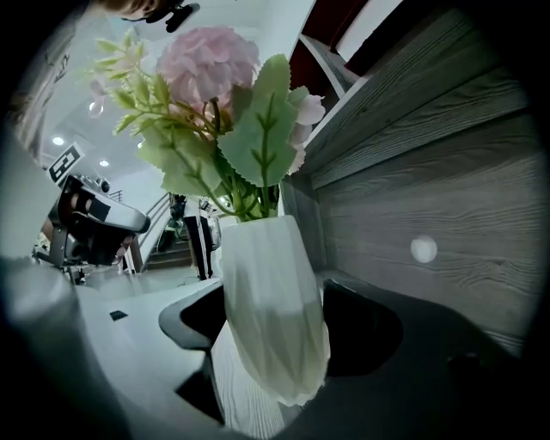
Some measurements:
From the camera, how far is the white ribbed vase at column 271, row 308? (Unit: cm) around 7.4 centimeters
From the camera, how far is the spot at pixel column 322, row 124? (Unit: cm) around 16.7 centimeters
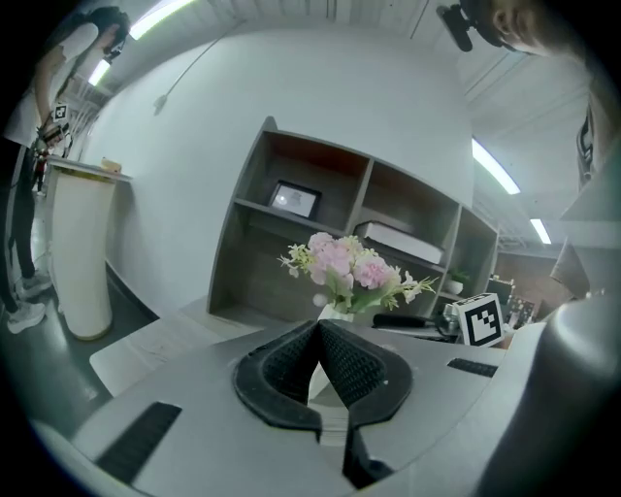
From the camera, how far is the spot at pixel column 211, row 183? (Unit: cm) around 48.2 centimeters
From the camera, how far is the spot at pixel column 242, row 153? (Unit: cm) around 47.0 centimeters
